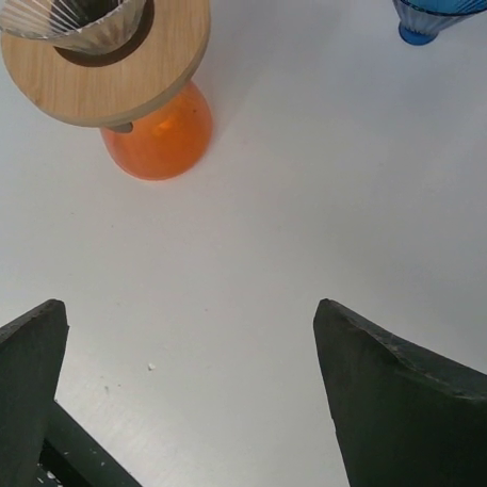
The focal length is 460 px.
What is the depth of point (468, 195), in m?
0.34
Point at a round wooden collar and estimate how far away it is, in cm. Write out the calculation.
Position in the image: (108, 95)
Edges: (20, 89), (206, 45)
Apparent span = sqrt((206 - 20)**2 + (89 - 45)**2) = 191 px
True span ~ 10.3 cm
Depth = focal length * true span / apparent span = 460 * 10.3 / 191 = 24.8 cm
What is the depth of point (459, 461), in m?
0.07
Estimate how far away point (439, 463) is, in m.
0.07
